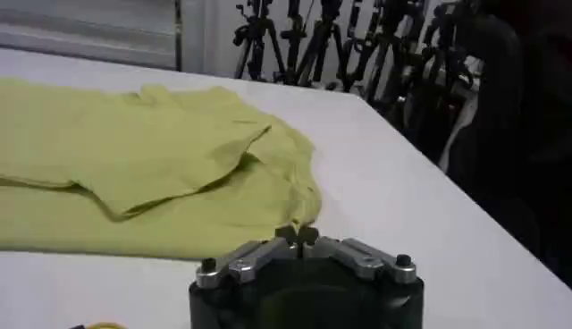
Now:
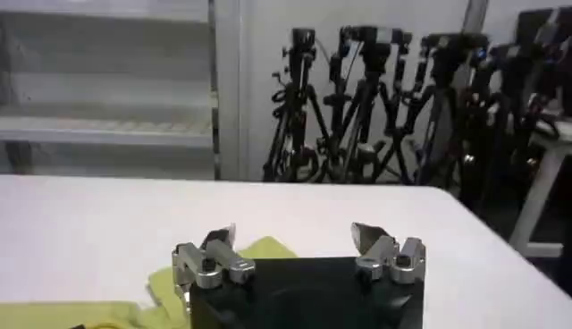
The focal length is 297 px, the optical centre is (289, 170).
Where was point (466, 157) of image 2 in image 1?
[399, 98]
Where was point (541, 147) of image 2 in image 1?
[461, 95]
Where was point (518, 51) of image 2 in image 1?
[453, 10]
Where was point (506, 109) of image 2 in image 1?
[439, 62]
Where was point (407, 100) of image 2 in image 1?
[360, 47]
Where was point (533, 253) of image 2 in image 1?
hidden
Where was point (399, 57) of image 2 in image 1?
[354, 4]
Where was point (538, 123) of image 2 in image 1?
[460, 75]
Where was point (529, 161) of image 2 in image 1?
[449, 106]
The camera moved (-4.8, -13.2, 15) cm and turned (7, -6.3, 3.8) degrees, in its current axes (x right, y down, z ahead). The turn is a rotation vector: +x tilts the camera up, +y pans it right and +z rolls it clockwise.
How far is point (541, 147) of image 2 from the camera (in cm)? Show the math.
Match in image 1: (461, 95)
Lens distortion: small
Corrected for the turn = (461, 95) rotated by (-7, 6.3, -3.8) degrees = (498, 116)
Shift in x = 498 - 541 = -43 px
Pixels from centre = 498 - 289 = 209 px
Depth = (focal length * move right - pixels from centre * move ahead) / shift = (297 * (-4.8) - 209 * 15) / (-43) = (-1425.6 - 3135) / (-43) = -4560.6 / (-43) = 106.1 cm
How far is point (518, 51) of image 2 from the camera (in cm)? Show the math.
Match in image 1: (453, 10)
Lens distortion: small
Corrected for the turn = (453, 10) rotated by (-7, 6.3, -3.8) degrees = (477, 34)
Shift in x = 477 - 518 = -41 px
Pixels from centre = 477 - 289 = 188 px
Depth = (focal length * move right - pixels from centre * move ahead) / shift = (297 * (-4.8) - 188 * 15) / (-41) = (-1425.6 - 2820) / (-41) = -4245.6 / (-41) = 103.6 cm
